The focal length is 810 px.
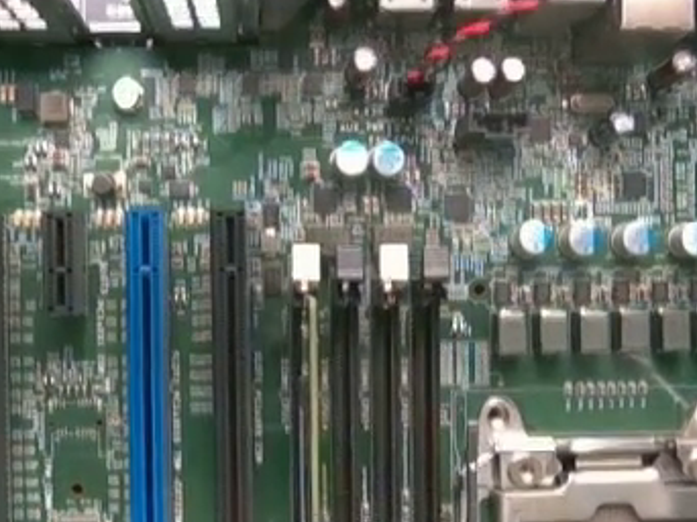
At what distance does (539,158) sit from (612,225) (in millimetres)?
26

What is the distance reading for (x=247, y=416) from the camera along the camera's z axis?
19.8 cm

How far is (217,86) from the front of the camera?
20.2 centimetres

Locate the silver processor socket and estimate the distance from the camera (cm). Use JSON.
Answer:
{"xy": [610, 506], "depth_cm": 20.6}

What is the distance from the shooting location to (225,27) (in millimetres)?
193

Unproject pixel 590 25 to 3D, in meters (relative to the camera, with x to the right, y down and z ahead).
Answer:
(0.057, -0.056, 0.196)

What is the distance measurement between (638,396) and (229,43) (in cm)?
13.8

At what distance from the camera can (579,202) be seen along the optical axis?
211mm

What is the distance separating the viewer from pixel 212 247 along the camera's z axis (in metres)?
0.194

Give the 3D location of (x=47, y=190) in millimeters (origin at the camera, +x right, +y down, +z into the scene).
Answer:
(-76, -18, 198)

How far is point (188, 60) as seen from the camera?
20.2cm

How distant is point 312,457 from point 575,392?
6.9 centimetres

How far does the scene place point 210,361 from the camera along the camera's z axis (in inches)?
7.87

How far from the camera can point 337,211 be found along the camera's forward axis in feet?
0.672

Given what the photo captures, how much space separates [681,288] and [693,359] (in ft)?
0.062
